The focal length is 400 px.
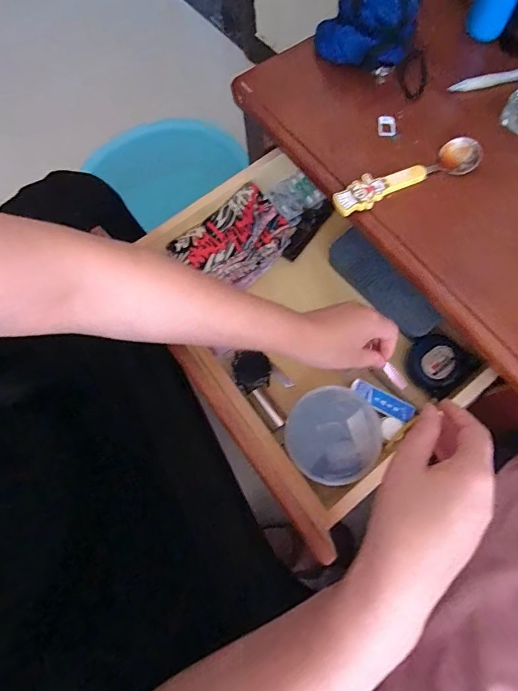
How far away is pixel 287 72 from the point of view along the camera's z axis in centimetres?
42.6

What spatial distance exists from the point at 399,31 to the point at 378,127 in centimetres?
10.4

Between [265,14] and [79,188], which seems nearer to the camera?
[79,188]

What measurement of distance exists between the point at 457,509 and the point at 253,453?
0.698 ft

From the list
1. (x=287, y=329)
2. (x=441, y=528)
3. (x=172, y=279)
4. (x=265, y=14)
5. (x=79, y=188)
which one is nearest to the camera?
(x=441, y=528)

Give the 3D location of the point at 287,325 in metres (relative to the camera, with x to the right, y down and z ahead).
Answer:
(0.026, -0.019, 0.353)

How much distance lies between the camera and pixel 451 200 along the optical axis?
37.3cm

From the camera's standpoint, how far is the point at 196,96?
48.88 inches

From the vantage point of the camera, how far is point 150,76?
120.6 cm

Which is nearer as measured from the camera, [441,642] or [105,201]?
[441,642]

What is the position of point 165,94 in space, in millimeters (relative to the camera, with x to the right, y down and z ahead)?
(-299, -809, 1237)

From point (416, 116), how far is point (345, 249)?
0.540 feet

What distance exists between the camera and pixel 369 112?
0.409 metres

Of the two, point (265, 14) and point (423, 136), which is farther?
point (265, 14)

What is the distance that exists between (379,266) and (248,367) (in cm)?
19.8

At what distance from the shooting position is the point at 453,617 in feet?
1.242

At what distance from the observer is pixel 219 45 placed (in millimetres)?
1173

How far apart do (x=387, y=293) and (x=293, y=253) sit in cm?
13.6

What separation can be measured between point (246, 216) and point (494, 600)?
45.9cm

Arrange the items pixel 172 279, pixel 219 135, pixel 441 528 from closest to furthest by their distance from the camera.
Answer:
pixel 441 528, pixel 172 279, pixel 219 135

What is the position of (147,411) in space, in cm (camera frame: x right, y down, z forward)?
(-11.0, 6.3, 42.3)

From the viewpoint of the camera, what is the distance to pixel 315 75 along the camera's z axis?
42.2 centimetres

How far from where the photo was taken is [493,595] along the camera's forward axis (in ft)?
1.178
